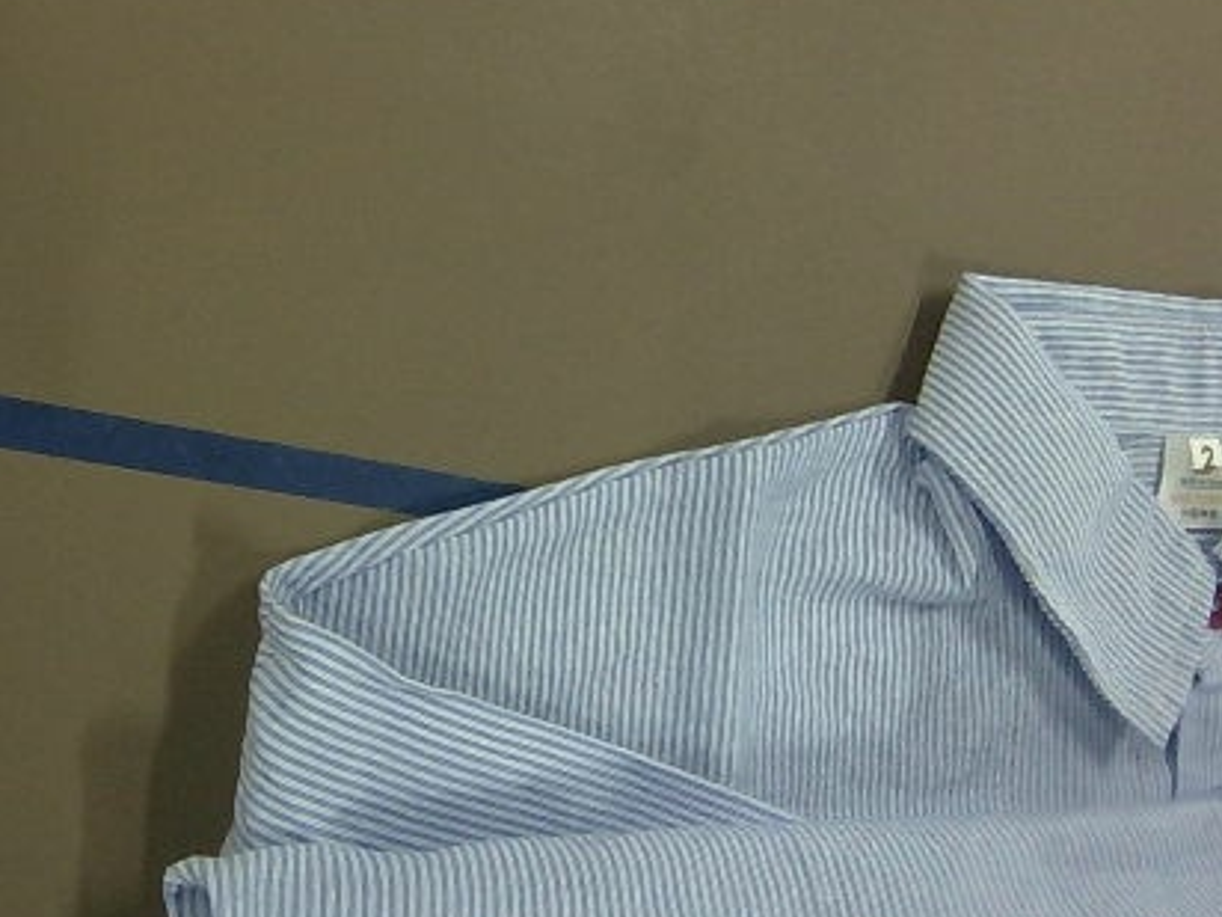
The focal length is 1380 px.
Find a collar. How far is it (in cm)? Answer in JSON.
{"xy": [1048, 369], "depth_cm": 33.6}
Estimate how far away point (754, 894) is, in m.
0.293
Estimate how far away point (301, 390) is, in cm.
28.6
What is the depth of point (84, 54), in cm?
27.3
